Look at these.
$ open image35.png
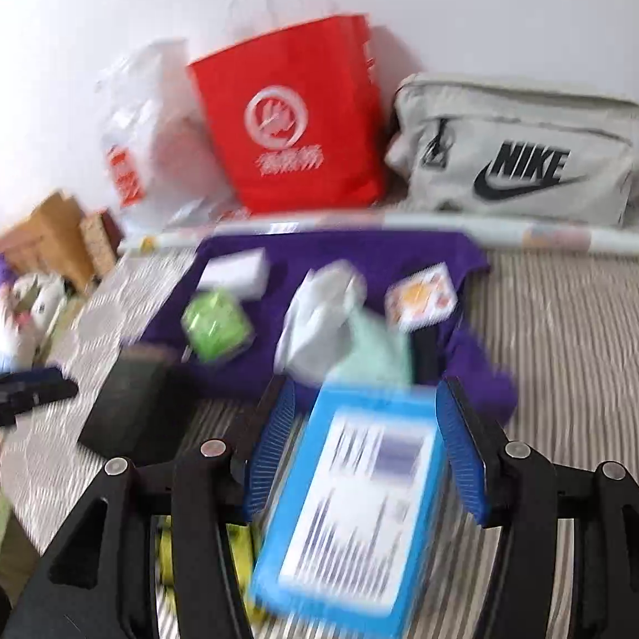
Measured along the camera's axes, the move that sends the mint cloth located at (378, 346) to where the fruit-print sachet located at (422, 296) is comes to 44 mm to the right, 40 mm up and 49 mm forward.
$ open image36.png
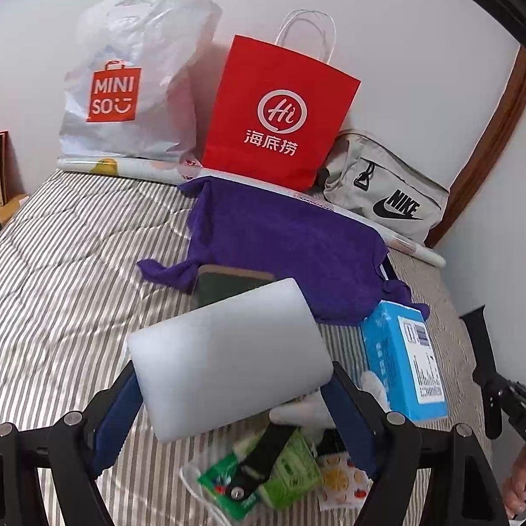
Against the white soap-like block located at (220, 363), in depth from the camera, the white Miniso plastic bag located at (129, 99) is farther.
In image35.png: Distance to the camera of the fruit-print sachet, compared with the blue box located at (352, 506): farther.
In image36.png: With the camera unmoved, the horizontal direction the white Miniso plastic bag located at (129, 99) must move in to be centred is right.
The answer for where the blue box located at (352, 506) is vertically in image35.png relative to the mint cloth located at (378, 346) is down.
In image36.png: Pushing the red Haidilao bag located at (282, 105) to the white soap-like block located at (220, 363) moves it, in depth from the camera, closer
